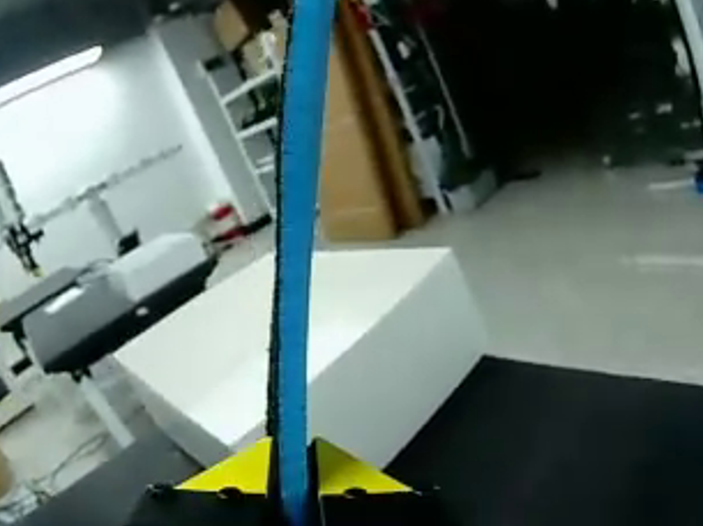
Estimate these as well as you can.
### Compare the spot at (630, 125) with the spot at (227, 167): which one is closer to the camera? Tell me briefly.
It's the spot at (630, 125).

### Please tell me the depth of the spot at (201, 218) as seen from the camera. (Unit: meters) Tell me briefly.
Approximately 4.79m.

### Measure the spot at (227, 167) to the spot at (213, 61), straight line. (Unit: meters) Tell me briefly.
They're about 1.19m apart.

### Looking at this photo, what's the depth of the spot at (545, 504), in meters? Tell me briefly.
Maybe 0.34m.

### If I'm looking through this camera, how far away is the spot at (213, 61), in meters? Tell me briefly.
Its depth is about 4.76m.

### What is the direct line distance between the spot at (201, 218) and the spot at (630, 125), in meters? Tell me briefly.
4.02m or so.

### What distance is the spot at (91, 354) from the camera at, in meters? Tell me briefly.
1.35m.

